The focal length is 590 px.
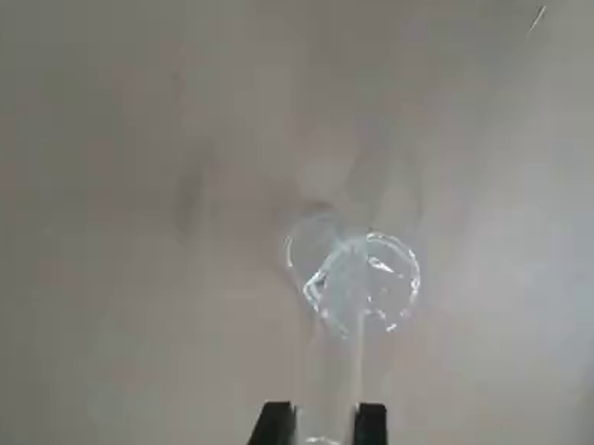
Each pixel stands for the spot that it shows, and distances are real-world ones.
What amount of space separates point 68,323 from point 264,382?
101 millimetres

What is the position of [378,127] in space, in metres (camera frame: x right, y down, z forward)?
(0.041, -0.047, 0.293)

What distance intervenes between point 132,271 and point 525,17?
0.236 m

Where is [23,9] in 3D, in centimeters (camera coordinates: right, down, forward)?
(-10.4, -8.1, 23.9)

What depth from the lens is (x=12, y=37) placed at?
0.240 meters

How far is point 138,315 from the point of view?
0.281 meters

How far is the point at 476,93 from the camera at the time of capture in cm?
30.5

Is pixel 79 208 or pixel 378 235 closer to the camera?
pixel 79 208

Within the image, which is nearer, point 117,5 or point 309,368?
point 117,5

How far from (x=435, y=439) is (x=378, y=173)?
0.581 ft

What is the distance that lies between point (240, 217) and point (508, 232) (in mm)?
158

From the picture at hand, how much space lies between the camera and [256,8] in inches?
10.36

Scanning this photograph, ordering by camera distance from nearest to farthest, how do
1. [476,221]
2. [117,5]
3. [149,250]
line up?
[117,5] < [149,250] < [476,221]

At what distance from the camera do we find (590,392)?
39.2cm

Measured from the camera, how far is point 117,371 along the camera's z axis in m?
0.285

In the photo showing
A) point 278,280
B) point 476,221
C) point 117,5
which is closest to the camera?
point 117,5

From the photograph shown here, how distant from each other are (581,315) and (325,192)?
8.02 inches

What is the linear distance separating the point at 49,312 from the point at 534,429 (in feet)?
1.019

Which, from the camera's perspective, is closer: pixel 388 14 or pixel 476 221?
pixel 388 14

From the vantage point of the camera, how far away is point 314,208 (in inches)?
11.57

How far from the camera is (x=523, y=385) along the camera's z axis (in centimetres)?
36.8

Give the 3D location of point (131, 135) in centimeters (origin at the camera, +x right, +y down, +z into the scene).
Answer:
(-7.0, -3.7, 26.1)

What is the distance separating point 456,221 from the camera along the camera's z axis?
1.052 feet
